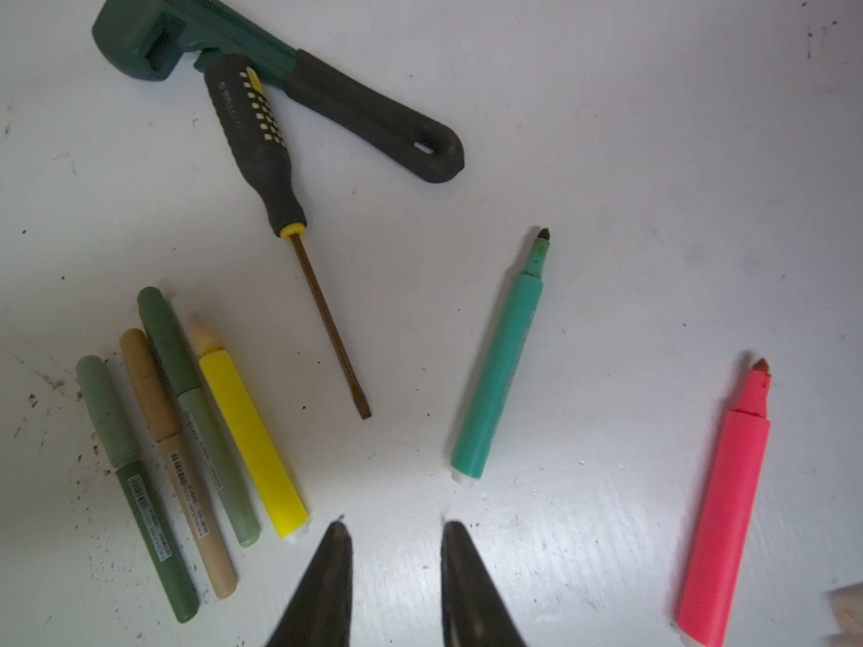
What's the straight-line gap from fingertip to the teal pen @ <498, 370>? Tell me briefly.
Looks like 0.10 meters.

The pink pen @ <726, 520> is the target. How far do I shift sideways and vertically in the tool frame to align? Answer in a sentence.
Move the gripper 0.14 meters right and 0.05 meters down.

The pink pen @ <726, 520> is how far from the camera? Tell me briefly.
0.16 meters, roughly.

